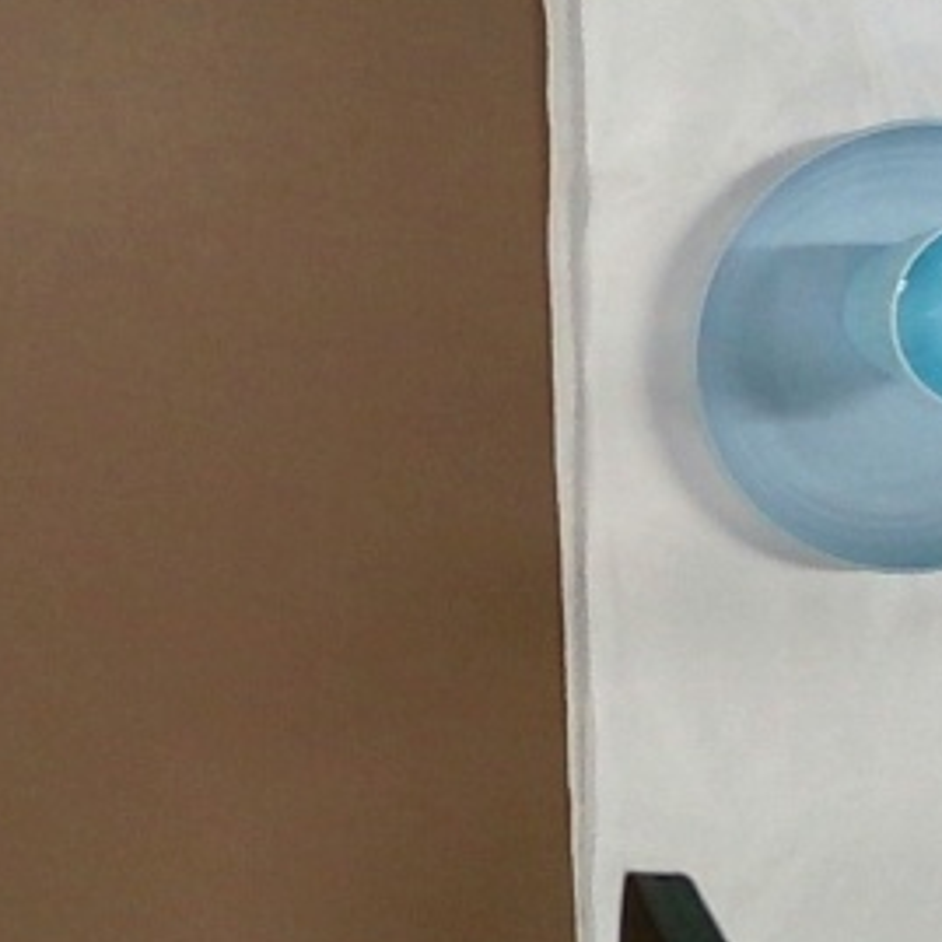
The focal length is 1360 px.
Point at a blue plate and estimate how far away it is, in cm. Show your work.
Location: (891, 478)
Edge pixels: (922, 124), (922, 569)
Size in the image = 569 − 124 = 445 px
Physical size ≈ 19.9 cm
Depth = focal length × physical size ÷ size in the image = 1360 × 19.9 ÷ 445 = 60.8 cm
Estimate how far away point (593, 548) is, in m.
0.633
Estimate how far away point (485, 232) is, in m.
0.613
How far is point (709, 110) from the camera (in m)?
0.600
